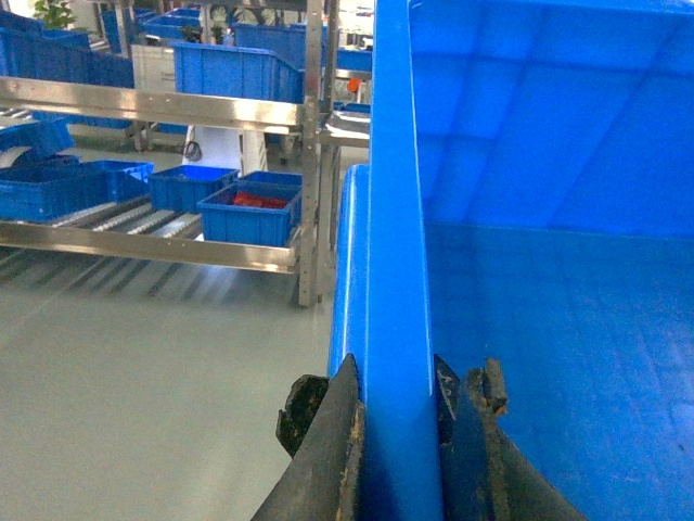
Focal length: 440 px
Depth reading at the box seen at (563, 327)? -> 28.0 centimetres
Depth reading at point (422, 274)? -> 10.5 centimetres
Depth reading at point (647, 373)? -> 26.6 centimetres
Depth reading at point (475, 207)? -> 30.7 centimetres
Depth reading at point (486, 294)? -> 28.9 centimetres
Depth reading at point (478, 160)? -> 27.2 centimetres
